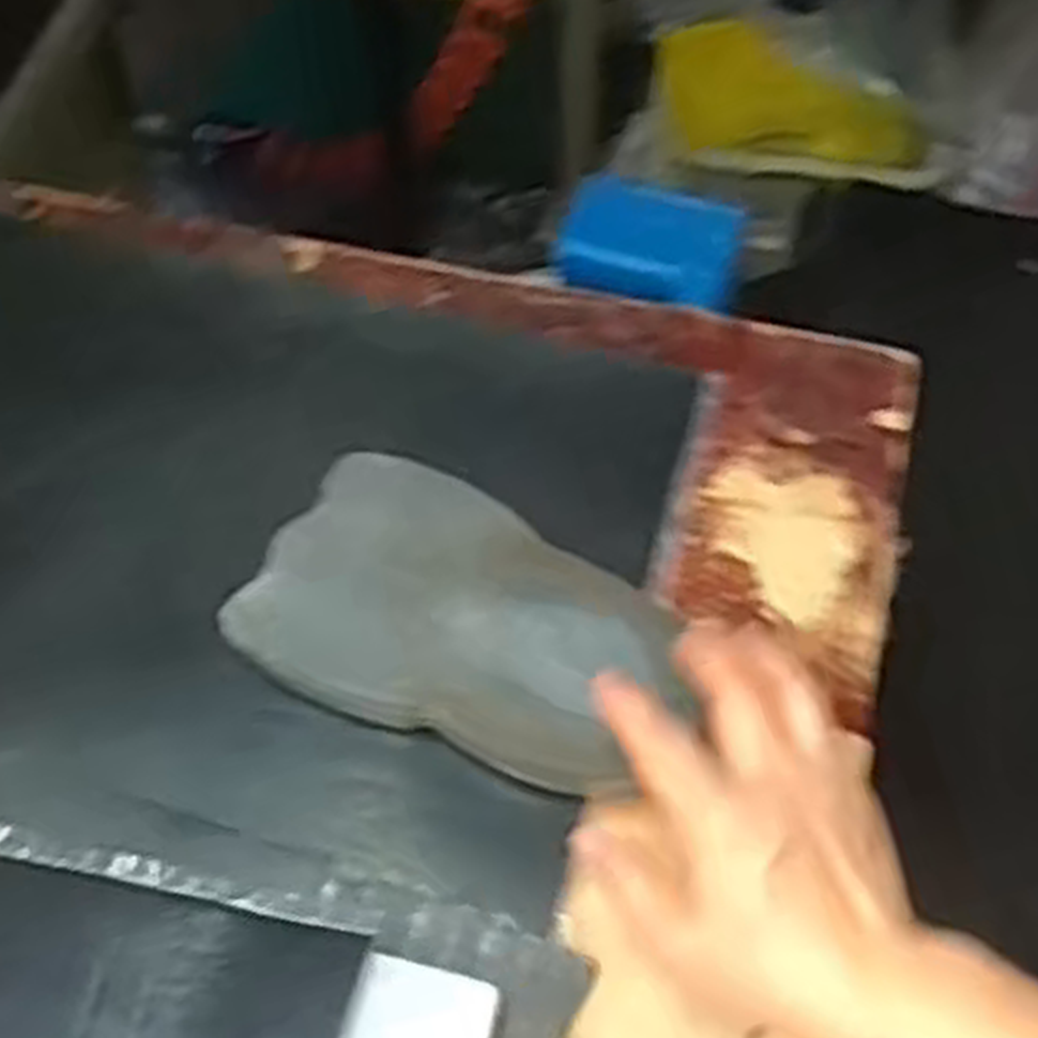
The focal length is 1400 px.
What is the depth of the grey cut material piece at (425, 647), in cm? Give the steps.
Endpoints: (261, 558), (626, 786)
Physical size: about 17.6 cm
Size in pixels = sqrt((626 - 261)^2 + (786 - 558)^2) = 430 px
Distance = focal length * physical size / size in pixels = 1400 * 17.6 / 430 = 57.3 cm
